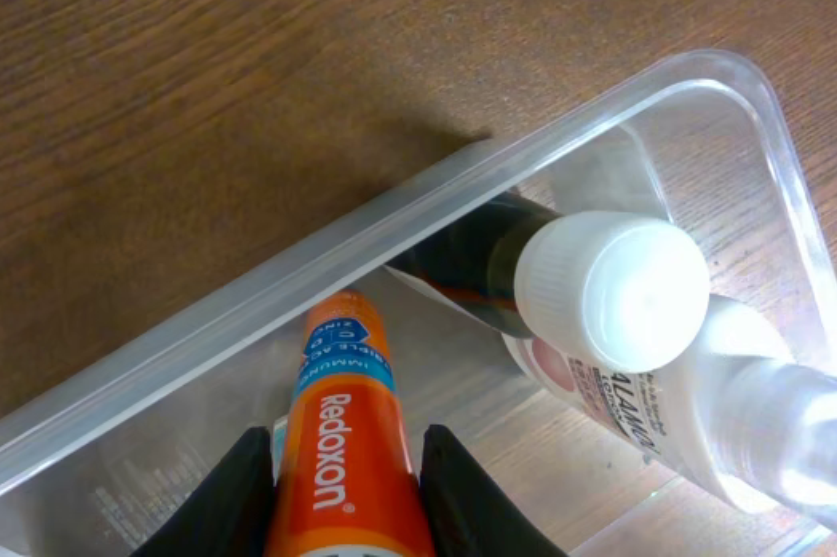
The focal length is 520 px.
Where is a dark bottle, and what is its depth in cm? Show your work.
Pixel: (464, 260)
Opposite edges: (457, 305), (512, 195)
Size in the image = sqrt((512 - 457)^2 + (305 - 195)^2) = 123 px
True size: about 3.1 cm
Depth = focal length * true size / size in the image = 520 * 3.1 / 123 = 13.1 cm
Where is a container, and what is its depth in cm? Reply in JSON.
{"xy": [673, 150], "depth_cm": 13.8}
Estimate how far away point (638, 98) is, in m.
0.10
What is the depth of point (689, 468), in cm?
13.2
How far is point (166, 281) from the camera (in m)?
0.19
